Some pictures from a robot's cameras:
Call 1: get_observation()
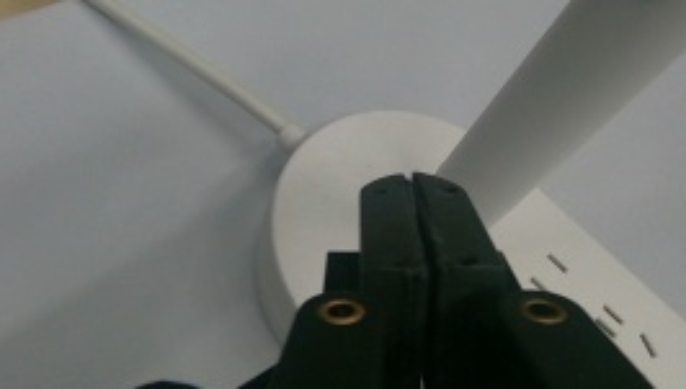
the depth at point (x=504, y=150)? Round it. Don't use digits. thirteen centimetres
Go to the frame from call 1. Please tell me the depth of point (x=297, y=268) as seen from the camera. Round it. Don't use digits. sixteen centimetres
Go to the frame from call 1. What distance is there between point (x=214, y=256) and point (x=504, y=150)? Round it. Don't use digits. ten centimetres
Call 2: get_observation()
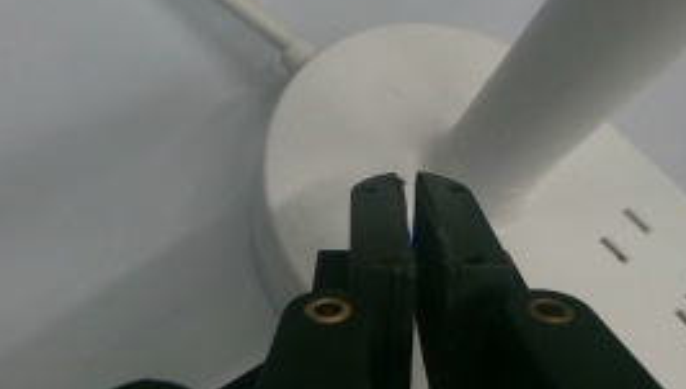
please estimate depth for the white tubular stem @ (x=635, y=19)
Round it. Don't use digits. eight centimetres
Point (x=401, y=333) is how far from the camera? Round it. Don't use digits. eight centimetres
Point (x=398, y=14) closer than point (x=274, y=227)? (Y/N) N
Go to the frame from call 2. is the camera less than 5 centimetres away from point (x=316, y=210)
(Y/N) N
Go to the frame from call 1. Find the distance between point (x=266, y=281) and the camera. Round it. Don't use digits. seventeen centimetres
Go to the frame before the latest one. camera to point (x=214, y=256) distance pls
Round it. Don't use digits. nineteen centimetres
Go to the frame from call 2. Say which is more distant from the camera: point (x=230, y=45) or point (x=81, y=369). point (x=230, y=45)
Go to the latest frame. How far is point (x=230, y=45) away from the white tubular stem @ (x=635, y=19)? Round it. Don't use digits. thirteen centimetres
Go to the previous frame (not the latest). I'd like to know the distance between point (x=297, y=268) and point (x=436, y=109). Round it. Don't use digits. twelve centimetres
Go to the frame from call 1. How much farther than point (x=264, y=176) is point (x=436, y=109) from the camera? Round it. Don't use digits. four centimetres
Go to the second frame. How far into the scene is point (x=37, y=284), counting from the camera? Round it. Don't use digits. thirteen centimetres
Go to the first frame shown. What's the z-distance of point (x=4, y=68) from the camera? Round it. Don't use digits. twenty centimetres
